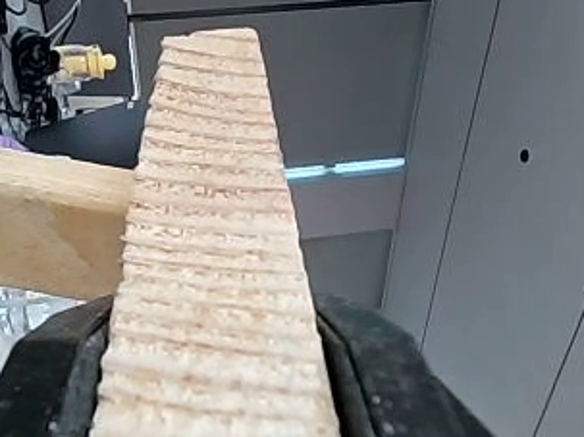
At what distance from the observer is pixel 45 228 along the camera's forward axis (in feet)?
0.399

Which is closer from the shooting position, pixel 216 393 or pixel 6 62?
pixel 216 393

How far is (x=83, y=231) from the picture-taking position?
121mm

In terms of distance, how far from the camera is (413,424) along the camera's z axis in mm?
63

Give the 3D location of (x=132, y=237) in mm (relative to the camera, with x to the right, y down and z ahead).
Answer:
(-24, 3, 86)

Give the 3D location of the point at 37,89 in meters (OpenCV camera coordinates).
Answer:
(-0.474, -0.243, 1.058)

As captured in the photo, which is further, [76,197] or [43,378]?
[76,197]

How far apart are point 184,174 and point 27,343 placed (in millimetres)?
44

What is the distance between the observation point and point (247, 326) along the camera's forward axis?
0.247ft

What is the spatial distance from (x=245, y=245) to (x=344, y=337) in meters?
0.023

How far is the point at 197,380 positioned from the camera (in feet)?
0.222

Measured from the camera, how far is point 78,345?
68mm

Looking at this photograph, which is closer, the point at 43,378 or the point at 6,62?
the point at 43,378

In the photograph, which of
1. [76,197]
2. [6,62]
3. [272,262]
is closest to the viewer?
[272,262]

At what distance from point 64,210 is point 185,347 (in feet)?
0.204

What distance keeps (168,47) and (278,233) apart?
0.069 metres

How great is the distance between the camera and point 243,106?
0.124 m

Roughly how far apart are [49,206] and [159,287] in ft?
0.179

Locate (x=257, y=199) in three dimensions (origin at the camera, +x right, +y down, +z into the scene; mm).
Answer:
(-6, -3, 100)

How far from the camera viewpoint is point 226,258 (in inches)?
3.35

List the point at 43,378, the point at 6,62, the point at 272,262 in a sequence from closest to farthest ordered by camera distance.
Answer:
the point at 43,378 < the point at 272,262 < the point at 6,62

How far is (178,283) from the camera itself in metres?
0.079

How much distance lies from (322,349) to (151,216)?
3.6 cm
